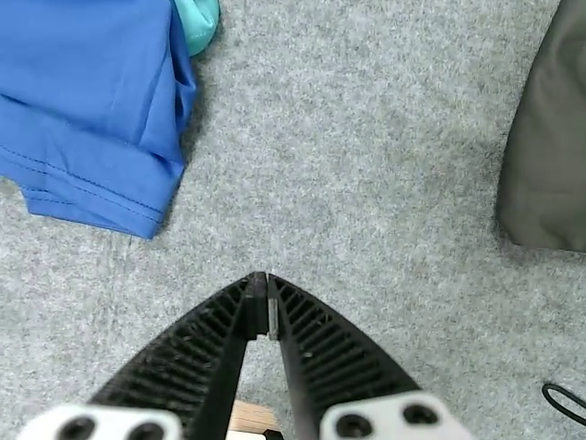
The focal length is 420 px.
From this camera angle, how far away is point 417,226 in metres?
0.267

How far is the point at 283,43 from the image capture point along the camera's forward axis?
0.247 metres

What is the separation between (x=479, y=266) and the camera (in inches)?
10.74

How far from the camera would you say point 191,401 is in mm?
80

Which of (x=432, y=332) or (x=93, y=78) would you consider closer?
(x=93, y=78)

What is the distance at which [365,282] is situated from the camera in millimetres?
270

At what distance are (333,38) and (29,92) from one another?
167 millimetres

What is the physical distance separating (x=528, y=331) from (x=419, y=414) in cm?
24.5

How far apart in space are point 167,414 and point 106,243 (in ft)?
0.671

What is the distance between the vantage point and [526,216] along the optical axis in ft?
0.867

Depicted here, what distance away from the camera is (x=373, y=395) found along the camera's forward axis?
8.1cm

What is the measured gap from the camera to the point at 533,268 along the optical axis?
0.902ft

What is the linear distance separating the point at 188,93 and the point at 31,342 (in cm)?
18.5

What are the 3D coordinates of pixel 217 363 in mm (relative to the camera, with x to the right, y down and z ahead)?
(-16, 31, 92)

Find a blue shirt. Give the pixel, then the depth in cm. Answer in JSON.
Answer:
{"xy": [80, 101], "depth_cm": 21.2}

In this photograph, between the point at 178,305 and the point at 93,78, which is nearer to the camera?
the point at 93,78

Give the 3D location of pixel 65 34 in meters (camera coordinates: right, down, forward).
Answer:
(-0.110, -0.089, 0.200)
